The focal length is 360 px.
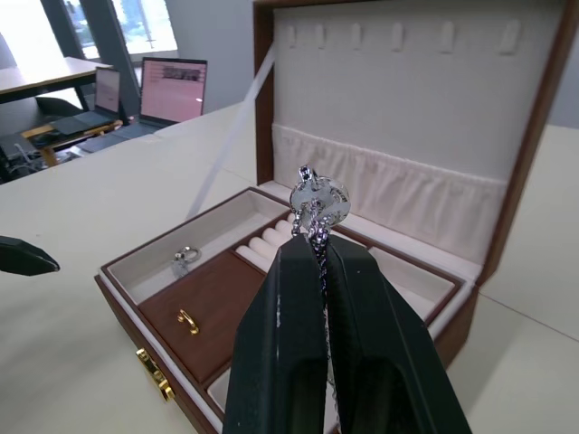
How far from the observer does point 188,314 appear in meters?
0.22

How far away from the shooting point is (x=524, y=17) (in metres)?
0.18

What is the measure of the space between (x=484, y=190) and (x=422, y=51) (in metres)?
0.10

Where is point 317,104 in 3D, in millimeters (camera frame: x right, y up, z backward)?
(23, 96, -304)

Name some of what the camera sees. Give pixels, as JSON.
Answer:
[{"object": "chain", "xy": [315, 203]}]

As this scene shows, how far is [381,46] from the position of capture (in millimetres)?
244

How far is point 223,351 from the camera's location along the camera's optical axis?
0.20 meters

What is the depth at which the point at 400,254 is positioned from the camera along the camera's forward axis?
0.25 m

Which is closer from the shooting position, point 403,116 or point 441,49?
point 441,49

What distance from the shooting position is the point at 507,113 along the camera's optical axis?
7.87 inches

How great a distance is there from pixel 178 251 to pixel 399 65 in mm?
231

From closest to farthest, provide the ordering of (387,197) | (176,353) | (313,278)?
(313,278)
(176,353)
(387,197)

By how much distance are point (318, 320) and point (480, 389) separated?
0.698 ft

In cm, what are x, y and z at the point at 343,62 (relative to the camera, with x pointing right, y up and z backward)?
(4.1, 11.8, -27.2)

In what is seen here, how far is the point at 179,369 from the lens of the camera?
0.632 feet

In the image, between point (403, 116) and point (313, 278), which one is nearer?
point (313, 278)

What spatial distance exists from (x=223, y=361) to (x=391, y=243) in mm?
145

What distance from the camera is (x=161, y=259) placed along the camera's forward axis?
30.4cm
